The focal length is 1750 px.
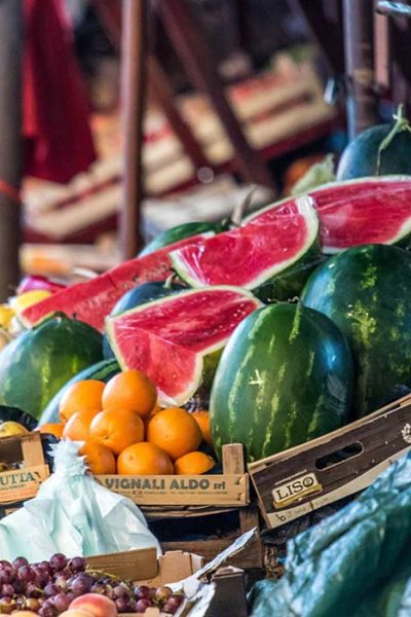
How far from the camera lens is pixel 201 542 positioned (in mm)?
3571

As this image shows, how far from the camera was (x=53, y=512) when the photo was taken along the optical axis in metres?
3.52

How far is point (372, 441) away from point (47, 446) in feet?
2.34

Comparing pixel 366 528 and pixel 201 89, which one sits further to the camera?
pixel 201 89

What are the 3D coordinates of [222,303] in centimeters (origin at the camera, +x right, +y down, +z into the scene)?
(4, -1, 430)

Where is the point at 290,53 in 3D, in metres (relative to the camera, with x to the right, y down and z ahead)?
(0.63, -1.90, 13.07)

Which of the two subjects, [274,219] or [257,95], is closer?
[274,219]

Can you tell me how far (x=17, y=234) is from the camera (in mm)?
8118

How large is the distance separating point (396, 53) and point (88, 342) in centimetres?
257

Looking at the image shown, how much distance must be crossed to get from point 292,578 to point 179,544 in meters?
0.98

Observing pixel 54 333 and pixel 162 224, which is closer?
pixel 54 333

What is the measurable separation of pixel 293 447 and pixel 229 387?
27 cm

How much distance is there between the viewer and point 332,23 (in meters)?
8.12

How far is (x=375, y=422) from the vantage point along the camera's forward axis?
3565 mm

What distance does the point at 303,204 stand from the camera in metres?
4.56

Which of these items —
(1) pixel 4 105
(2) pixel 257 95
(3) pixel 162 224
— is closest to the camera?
(1) pixel 4 105

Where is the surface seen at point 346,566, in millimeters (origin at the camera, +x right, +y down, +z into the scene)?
(202, 369, 2501)

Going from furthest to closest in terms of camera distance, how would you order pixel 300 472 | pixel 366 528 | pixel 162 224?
pixel 162 224 → pixel 300 472 → pixel 366 528

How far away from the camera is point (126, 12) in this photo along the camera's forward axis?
25.0ft

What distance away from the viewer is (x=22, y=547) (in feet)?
11.3

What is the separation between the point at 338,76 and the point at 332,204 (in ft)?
4.27

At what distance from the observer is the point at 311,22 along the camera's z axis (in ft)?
25.9

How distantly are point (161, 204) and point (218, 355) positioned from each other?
7627mm
